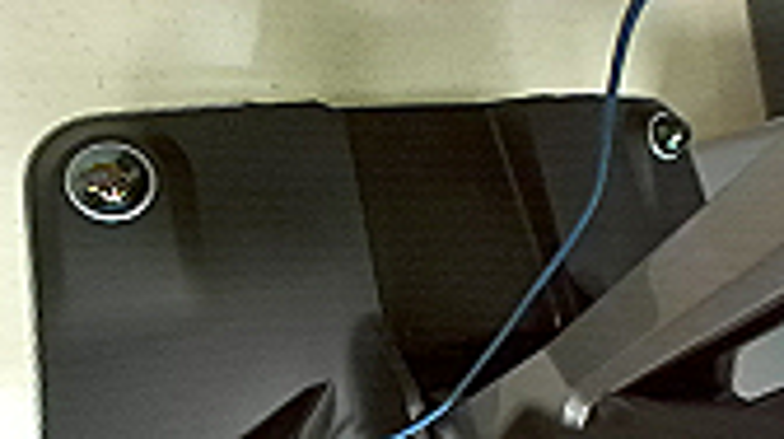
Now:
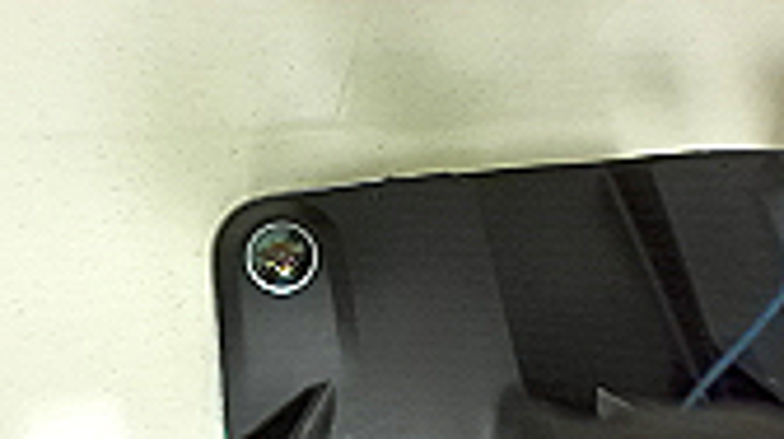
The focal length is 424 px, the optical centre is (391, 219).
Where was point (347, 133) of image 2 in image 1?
[236, 69]
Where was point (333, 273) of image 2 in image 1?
[175, 200]
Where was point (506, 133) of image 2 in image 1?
[409, 78]
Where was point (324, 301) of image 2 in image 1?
[163, 230]
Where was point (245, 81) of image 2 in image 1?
[112, 4]
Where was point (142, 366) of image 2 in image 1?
out of view
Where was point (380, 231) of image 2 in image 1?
[232, 156]
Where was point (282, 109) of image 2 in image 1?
[159, 39]
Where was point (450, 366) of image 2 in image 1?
[306, 295]
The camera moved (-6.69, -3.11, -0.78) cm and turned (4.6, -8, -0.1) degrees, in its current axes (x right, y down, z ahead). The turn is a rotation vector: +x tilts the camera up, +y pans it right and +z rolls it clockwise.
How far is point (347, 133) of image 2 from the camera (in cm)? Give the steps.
Match in image 1: (236, 69)
Lens distortion: small
With the camera's turn undone = (236, 69) rotated by (-4.6, 8, 0.1) degrees = (303, 111)
Disparity in x = 303 - 347 = -44 px
Pixels from centre = 303 - 391 = -88 px
Depth = (focal length × move right - pixels from centre × move ahead) / disparity = (424 × (-6.69) - (-88) × (-0.78)) / (-44) = (-2836.56 - 68.64) / (-44) = -2905.2 / (-44) = 66.0 cm
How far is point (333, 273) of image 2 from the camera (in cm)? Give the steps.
Match in image 1: (175, 200)
Lens distortion: small
With the camera's turn undone = (175, 200) rotated by (-4.6, 8, 0.1) degrees = (245, 234)
Disparity in x = 245 - 333 = -88 px
Pixels from centre = 245 - 391 = -146 px
Depth = (focal length × move right - pixels from centre × move ahead) / disparity = (424 × (-6.69) - (-146) × (-0.78)) / (-88) = (-2836.56 - 113.88) / (-88) = -2950.44 / (-88) = 33.5 cm
